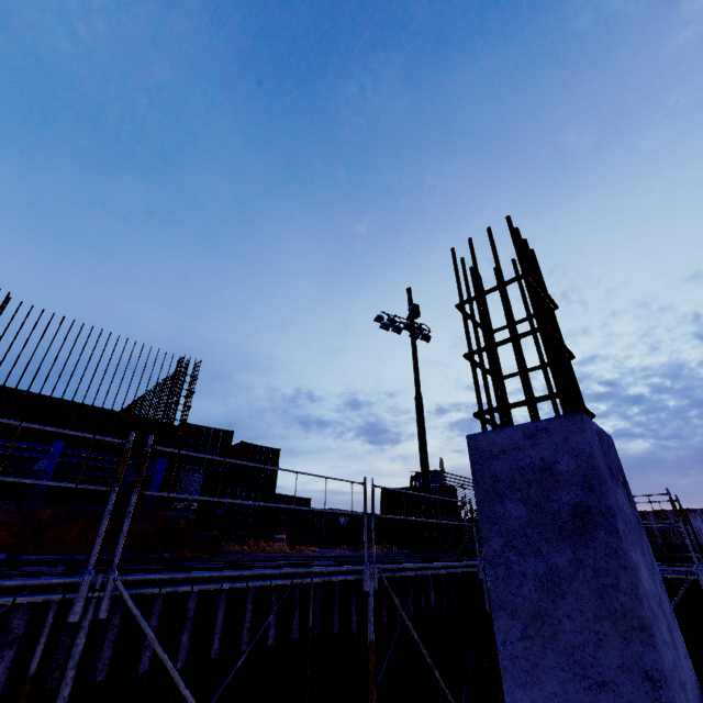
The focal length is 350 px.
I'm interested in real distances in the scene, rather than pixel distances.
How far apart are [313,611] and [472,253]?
23.5 ft

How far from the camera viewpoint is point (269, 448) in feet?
65.5

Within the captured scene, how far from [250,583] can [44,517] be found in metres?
3.53

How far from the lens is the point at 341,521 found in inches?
979

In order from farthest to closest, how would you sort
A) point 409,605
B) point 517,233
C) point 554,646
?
point 409,605
point 517,233
point 554,646

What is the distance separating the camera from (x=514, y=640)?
154 cm

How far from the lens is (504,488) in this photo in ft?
5.88

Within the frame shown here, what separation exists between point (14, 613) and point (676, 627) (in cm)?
613

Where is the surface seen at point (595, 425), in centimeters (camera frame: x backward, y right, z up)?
(-181, 126, -38)

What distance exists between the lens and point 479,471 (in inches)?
75.3

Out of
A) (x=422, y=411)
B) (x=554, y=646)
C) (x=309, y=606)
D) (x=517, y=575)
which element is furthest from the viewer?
(x=422, y=411)

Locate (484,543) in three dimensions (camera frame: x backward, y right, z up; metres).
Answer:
(-1.77, 0.67, -0.96)

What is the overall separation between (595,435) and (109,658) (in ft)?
20.2

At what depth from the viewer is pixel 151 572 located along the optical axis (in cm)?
400

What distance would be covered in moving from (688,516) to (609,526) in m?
27.2

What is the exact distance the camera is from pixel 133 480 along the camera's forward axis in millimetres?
9547

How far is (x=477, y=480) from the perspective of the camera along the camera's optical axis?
1.90 metres

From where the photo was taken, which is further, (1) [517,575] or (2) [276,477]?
(2) [276,477]

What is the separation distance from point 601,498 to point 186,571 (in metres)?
4.59

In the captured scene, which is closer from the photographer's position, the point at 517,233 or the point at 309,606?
the point at 517,233

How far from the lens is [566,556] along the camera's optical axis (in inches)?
59.9

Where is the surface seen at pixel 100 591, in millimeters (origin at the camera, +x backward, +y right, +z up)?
(-3406, -2432, -2326)

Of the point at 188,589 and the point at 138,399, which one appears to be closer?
the point at 188,589
